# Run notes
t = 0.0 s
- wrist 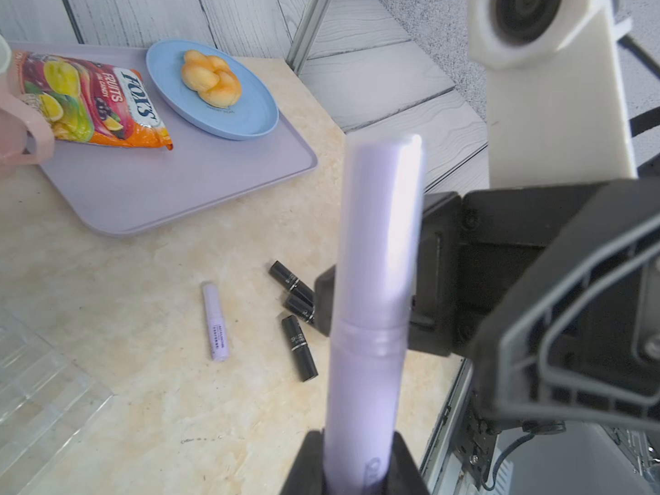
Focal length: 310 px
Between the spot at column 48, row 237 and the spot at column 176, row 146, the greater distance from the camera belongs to the spot at column 176, row 146.
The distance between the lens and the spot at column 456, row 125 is 65.0 centimeters.
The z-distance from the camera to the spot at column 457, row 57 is 60.9 centimeters.
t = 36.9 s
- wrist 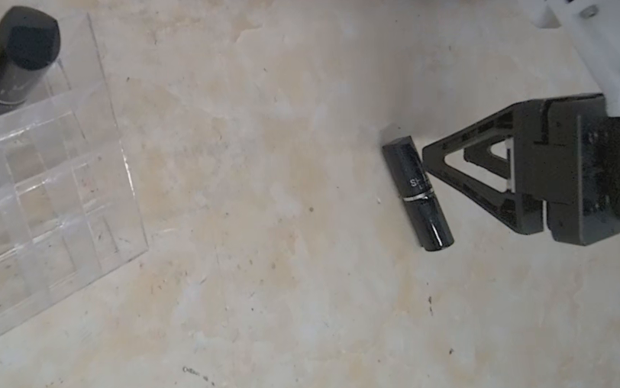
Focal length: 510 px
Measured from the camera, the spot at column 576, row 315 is 52.1 centimeters away.
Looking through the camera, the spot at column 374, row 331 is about 36.4 centimeters away.
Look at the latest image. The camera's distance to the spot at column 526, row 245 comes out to 48.8 centimeters.
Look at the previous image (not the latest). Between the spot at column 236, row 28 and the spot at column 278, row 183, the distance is 32.8 centimeters.
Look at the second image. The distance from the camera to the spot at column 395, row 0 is 42.1 centimeters.
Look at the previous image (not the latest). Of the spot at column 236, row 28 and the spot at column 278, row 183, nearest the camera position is the spot at column 278, row 183.
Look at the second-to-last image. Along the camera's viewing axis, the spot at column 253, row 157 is 50.4 centimeters out.
